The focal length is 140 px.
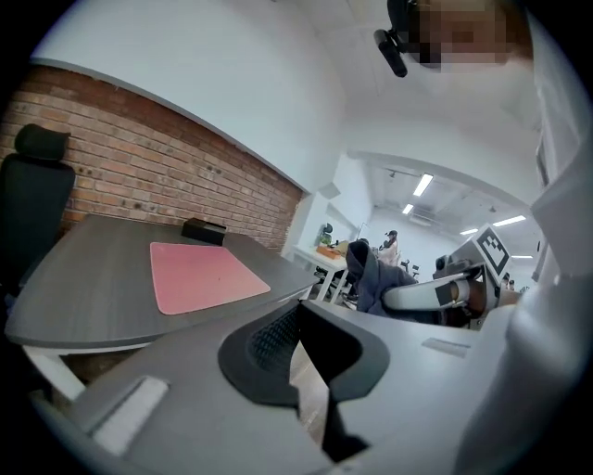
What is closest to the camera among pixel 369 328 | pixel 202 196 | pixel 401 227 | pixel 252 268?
pixel 369 328

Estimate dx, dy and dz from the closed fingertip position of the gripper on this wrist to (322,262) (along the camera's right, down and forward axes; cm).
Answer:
(24.9, 23.1, 128.5)

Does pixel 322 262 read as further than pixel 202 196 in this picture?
Yes

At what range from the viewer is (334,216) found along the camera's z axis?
2841 millimetres

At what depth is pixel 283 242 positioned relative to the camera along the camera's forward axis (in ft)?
5.958

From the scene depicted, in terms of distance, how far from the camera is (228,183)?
988 mm

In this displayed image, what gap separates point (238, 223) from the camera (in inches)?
46.79

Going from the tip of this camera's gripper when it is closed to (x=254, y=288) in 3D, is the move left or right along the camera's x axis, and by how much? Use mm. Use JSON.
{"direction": "left", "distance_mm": 176}

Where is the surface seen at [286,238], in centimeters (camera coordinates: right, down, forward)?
(-14.3, 6.3, 182.7)

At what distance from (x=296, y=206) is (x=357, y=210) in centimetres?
236.4

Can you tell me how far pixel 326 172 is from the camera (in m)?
1.637

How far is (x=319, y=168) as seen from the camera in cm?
161.6

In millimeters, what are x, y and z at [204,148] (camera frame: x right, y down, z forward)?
(-624, -570, 749)

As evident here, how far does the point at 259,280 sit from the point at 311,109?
1659 mm

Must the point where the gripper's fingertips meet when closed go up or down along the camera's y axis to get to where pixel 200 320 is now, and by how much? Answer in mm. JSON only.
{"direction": "down", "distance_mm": 160}

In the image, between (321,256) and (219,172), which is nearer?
(219,172)

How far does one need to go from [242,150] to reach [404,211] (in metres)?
5.721

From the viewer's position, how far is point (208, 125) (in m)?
0.634

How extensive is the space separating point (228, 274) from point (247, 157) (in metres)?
0.945

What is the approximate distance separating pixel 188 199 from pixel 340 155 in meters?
1.684

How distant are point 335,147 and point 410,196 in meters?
3.601

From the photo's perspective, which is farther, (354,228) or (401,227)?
(401,227)

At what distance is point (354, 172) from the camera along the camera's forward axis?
8.564 feet

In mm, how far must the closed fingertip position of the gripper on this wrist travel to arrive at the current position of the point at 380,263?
91

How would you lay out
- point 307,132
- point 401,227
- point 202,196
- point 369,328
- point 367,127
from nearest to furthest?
point 369,328 < point 202,196 < point 307,132 < point 367,127 < point 401,227

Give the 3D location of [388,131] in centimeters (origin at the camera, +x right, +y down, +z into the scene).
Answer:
(111.9, -126.7, 131.2)

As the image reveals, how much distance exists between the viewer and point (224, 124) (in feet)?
2.231
